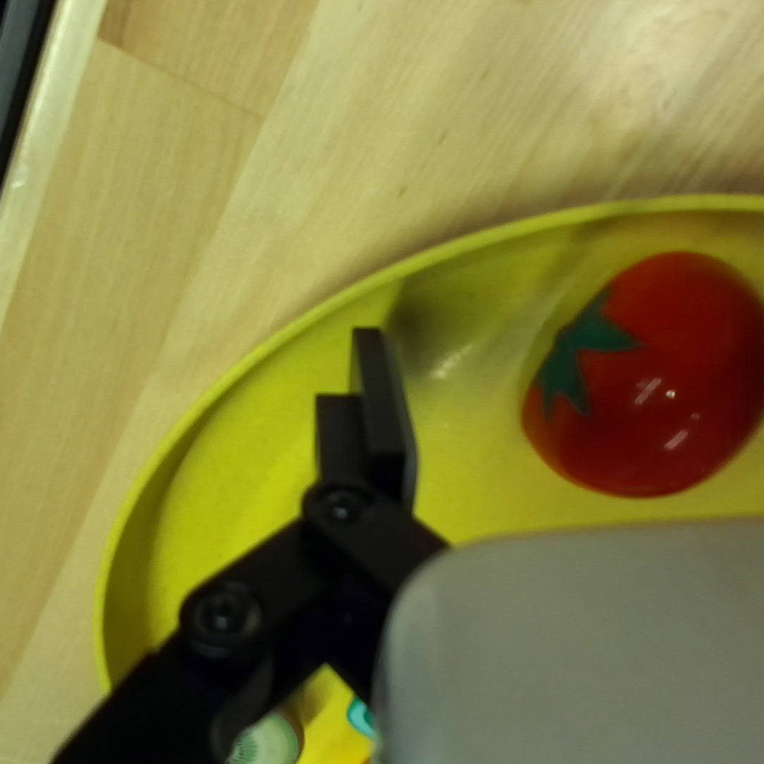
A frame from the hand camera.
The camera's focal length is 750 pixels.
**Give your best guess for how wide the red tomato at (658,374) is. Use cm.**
I'd put it at 5.4 cm.

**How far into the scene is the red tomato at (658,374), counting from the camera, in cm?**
About 15.1 cm from the camera.

